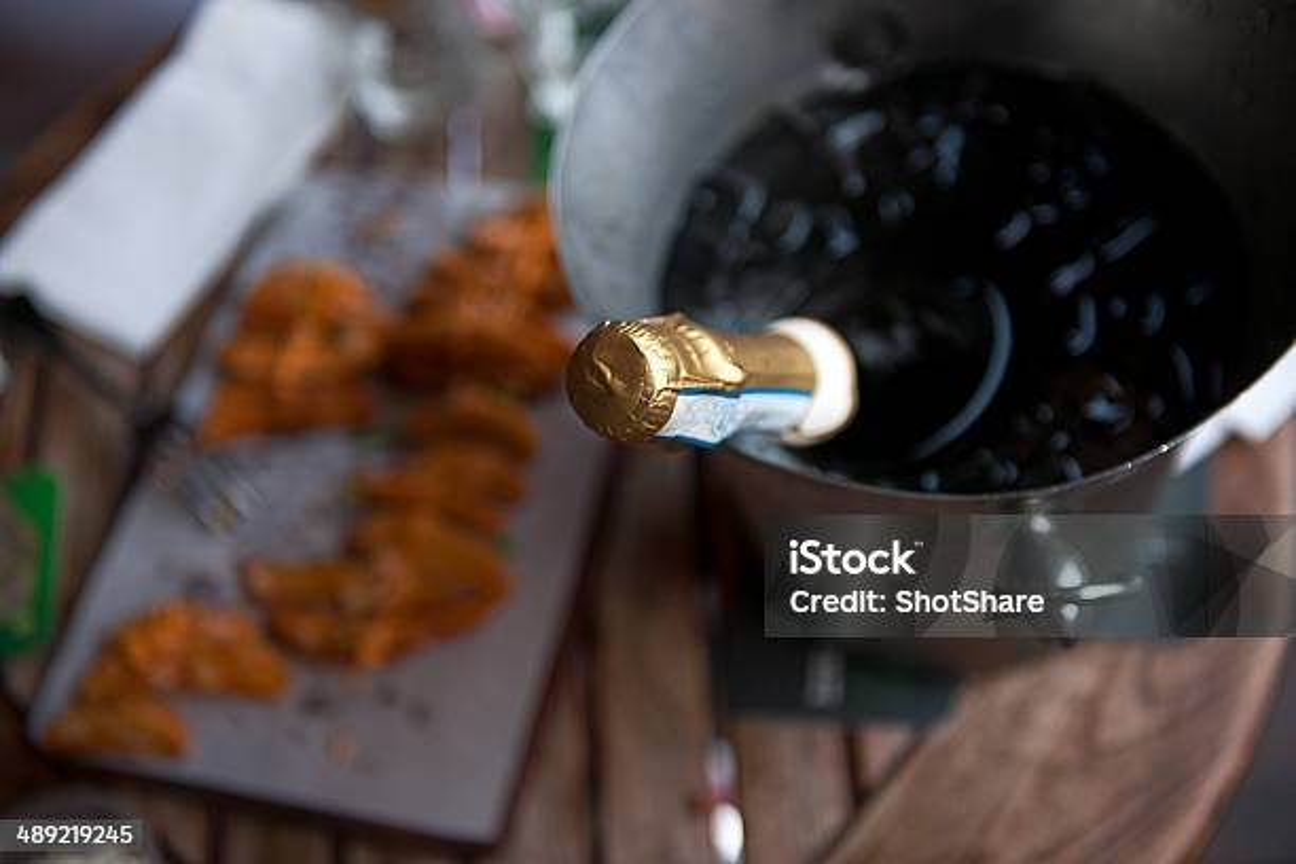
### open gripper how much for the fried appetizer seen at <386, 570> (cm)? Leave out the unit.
4.4

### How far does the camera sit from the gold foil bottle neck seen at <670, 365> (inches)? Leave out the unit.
20.5

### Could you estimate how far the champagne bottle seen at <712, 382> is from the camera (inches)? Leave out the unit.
21.1

